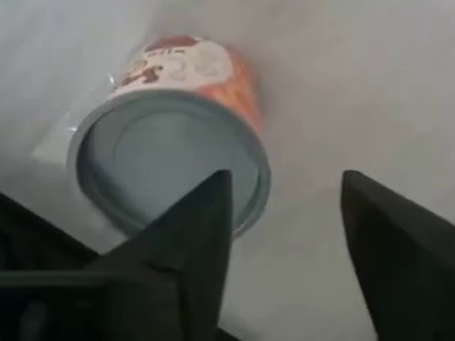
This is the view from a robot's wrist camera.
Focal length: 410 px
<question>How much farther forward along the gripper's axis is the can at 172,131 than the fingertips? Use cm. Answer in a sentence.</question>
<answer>Projected onto the approach axis, the distance from the fingertips to the can at 172,131 comes to 1.4 cm.</answer>
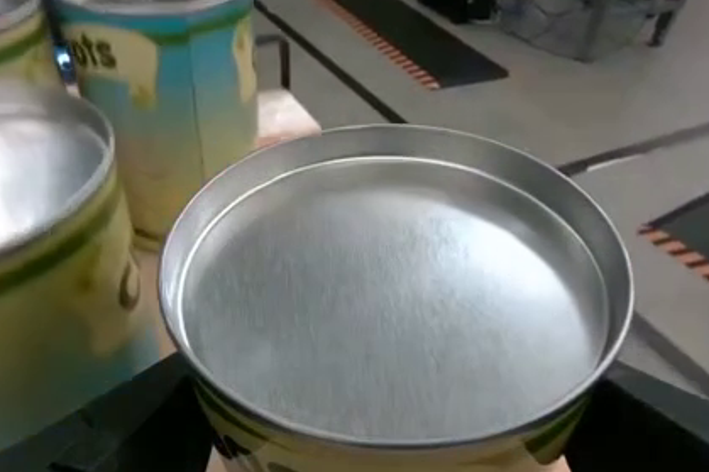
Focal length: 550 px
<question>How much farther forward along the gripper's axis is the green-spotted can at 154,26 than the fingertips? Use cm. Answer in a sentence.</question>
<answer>Projected onto the approach axis, the distance from the fingertips to the green-spotted can at 154,26 comes to 8.8 cm.</answer>
